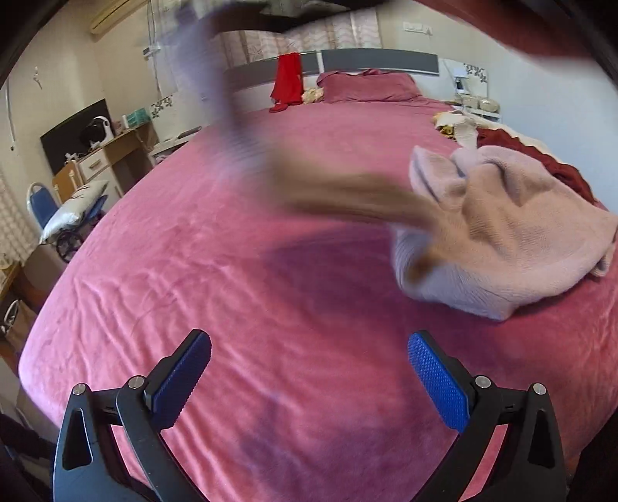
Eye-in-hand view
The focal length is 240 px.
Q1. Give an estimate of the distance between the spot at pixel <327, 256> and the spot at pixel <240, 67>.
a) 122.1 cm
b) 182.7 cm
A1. b) 182.7 cm

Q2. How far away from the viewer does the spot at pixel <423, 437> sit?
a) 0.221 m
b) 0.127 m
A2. b) 0.127 m

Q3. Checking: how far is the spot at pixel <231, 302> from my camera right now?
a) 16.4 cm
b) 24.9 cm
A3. b) 24.9 cm

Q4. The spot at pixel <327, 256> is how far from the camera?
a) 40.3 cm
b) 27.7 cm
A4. b) 27.7 cm

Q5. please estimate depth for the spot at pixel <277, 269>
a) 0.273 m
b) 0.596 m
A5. a) 0.273 m

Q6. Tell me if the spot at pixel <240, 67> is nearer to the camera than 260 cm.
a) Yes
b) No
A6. a) Yes

